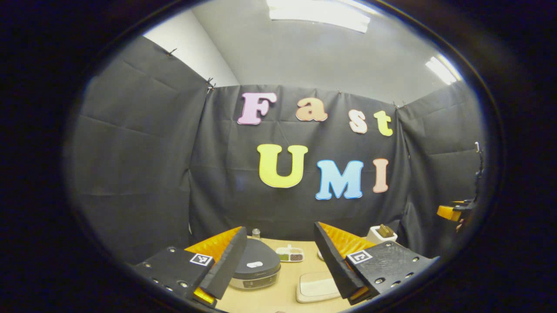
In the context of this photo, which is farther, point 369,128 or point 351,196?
point 369,128

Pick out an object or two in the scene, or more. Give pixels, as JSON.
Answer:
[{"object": "counter", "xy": [283, 300]}, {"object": "shallow white tray", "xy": [317, 288]}]

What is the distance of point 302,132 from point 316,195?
0.530m

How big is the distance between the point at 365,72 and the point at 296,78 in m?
1.445

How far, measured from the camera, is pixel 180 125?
792 millimetres

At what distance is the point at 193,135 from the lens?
935 millimetres

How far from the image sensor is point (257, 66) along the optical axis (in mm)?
2283

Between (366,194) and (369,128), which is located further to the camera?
(369,128)

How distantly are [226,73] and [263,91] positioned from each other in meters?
2.086

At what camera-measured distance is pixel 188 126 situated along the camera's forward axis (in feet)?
2.869

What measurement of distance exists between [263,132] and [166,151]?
72.6 centimetres

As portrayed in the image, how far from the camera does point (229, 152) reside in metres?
0.972

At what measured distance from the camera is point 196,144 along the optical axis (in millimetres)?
946

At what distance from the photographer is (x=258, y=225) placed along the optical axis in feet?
2.868

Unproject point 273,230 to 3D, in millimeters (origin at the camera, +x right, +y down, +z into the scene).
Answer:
(-46, 567, 868)

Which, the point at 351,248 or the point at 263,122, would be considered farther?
the point at 263,122

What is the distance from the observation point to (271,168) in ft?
3.116

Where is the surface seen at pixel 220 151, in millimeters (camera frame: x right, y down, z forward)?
(-438, -75, 962)
